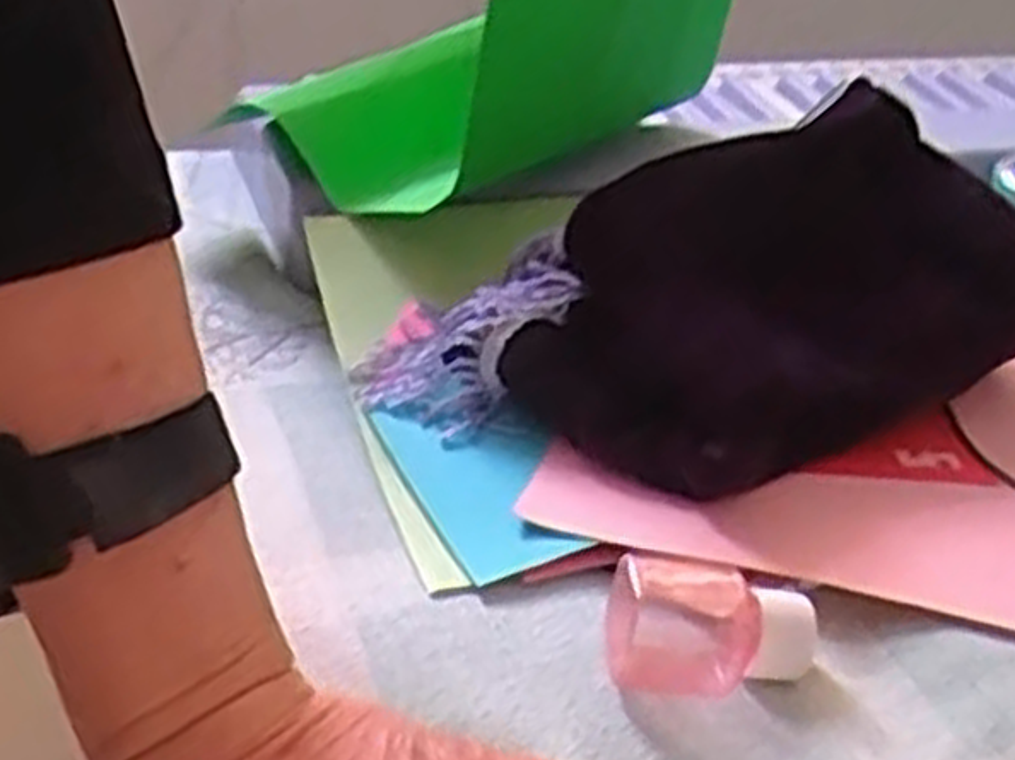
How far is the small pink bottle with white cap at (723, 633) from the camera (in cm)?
38.6
